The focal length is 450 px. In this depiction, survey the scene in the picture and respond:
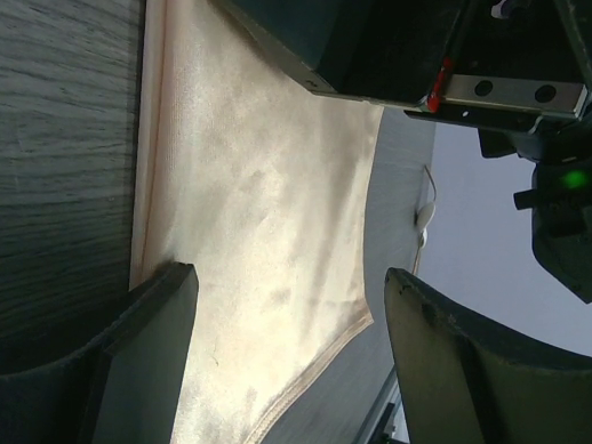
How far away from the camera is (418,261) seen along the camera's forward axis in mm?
754

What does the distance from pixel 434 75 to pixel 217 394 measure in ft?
0.495

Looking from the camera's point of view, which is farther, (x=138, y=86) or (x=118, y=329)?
(x=138, y=86)

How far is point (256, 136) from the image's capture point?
19.1 cm

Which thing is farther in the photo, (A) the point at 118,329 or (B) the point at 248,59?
(B) the point at 248,59

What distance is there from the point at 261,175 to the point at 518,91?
0.348 ft

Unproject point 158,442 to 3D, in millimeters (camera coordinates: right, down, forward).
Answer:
(-34, 55, 111)

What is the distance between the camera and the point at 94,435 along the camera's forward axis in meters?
0.075

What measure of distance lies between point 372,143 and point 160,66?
0.784ft

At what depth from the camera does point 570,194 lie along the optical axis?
0.220m

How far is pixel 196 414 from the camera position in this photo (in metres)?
0.174

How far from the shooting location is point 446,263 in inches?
31.42

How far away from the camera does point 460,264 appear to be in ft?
2.591

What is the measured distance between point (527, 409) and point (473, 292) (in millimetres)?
788

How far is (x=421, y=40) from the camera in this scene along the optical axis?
0.535ft

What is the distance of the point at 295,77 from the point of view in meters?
0.182

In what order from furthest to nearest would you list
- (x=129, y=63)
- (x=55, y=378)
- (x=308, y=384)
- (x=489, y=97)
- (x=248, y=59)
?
(x=308, y=384)
(x=248, y=59)
(x=489, y=97)
(x=129, y=63)
(x=55, y=378)

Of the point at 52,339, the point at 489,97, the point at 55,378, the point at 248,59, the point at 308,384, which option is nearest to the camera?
the point at 55,378

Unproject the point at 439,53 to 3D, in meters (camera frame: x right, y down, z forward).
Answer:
(0.051, -0.060, 0.158)

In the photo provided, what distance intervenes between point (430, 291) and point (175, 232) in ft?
0.273

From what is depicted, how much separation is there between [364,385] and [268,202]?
0.329 meters

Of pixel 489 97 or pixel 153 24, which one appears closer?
pixel 153 24

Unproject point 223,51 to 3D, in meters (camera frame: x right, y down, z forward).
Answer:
(-0.026, -0.061, 0.161)
